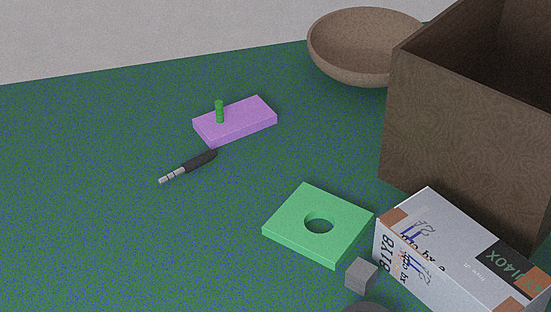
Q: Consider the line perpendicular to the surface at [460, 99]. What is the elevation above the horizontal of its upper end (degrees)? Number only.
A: 0
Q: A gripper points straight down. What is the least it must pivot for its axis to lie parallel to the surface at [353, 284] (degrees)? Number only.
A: 0
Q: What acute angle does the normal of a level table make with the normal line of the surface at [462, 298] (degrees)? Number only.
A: 90
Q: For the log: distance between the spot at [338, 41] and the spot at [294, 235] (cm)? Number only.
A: 31.5
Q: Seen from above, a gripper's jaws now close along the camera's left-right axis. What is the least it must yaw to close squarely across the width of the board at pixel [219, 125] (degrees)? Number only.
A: 59
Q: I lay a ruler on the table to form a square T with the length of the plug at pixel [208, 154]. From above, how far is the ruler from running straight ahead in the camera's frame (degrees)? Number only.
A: 39
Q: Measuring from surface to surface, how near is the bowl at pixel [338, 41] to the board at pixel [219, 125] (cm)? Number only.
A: 7.5
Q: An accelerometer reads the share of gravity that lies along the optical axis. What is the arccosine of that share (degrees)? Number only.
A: 48
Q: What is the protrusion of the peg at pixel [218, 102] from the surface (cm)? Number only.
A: 2.5
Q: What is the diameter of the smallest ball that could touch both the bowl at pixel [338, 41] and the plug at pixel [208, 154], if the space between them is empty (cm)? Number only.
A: 15.8
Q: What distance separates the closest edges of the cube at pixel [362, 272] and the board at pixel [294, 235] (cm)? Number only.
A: 1.5
